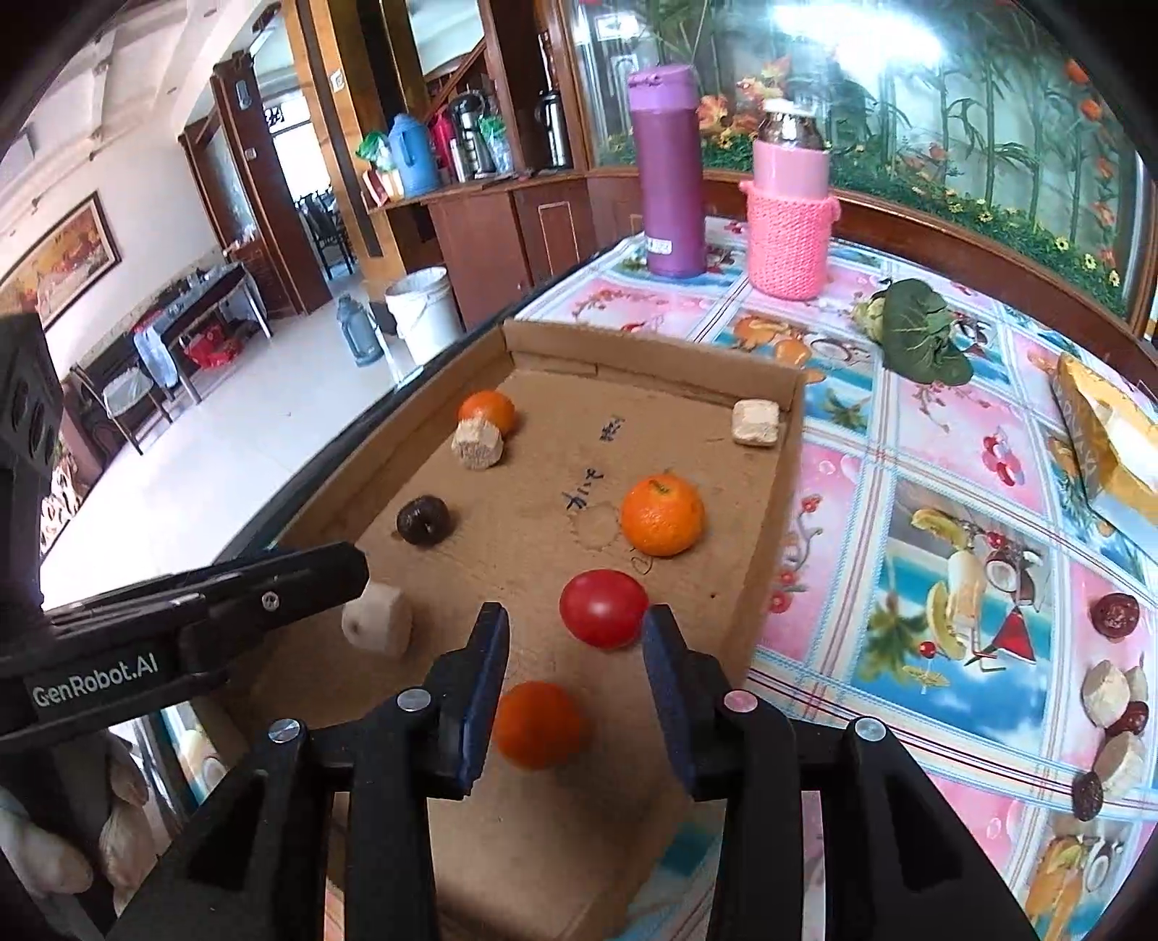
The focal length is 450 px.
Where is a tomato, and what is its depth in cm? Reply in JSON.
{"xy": [603, 609], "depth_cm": 15.3}
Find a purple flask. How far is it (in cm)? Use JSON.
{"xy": [666, 174], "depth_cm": 31.8}
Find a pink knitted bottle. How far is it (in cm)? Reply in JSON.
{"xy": [789, 218], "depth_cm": 28.0}
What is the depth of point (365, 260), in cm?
185.3
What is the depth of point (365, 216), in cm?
162.1
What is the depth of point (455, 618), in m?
0.19
